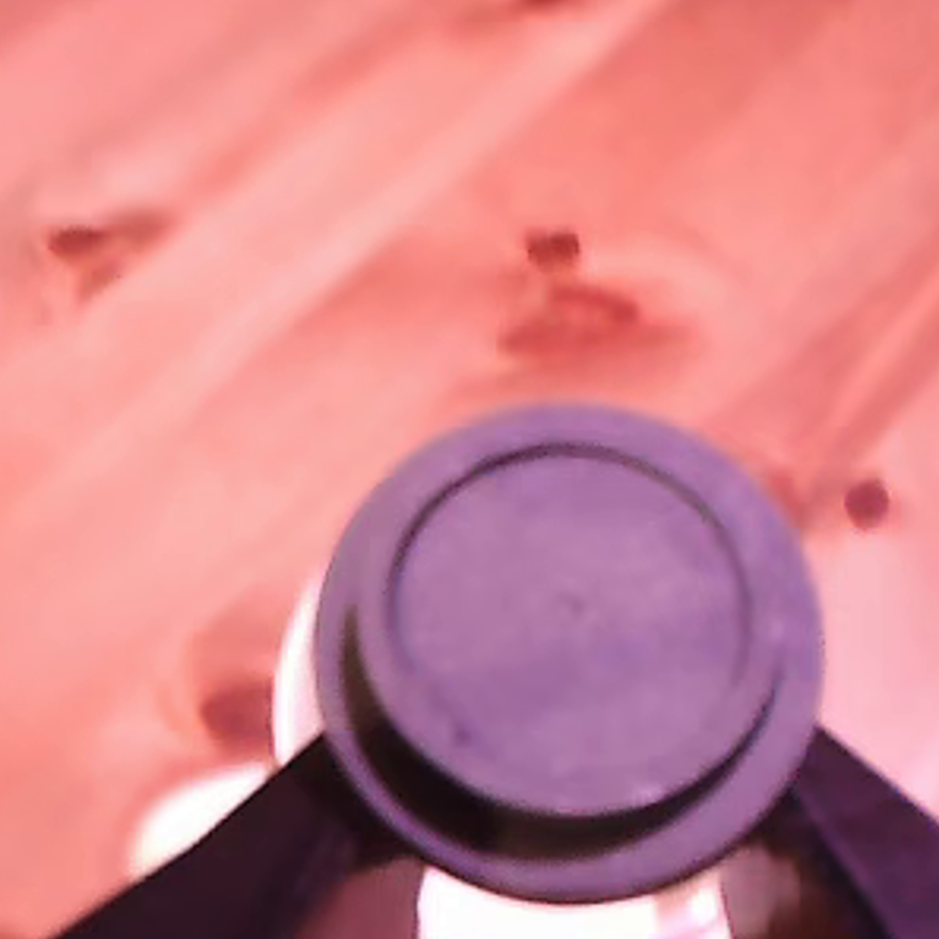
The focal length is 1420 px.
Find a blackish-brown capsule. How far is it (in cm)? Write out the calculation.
Location: (570, 633)
Opposite edges: (314, 654), (823, 654)
Size in pixels = 823 - 314 = 509 px
Real size ≈ 3.5 cm
Depth = focal length * real size / size in pixels = 1420 * 3.5 / 509 = 9.8 cm
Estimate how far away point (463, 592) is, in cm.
9.9
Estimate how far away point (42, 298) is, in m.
0.38
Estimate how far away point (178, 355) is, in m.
0.37
